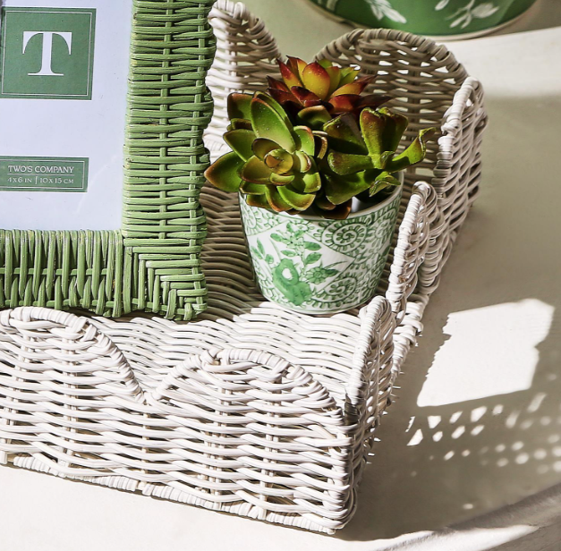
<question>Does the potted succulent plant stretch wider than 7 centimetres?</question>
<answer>yes</answer>
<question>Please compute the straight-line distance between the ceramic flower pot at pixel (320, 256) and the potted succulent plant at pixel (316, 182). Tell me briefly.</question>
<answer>That's roughly 5 centimetres.</answer>
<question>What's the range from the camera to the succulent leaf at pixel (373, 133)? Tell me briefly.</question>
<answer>70 centimetres from the camera.</answer>
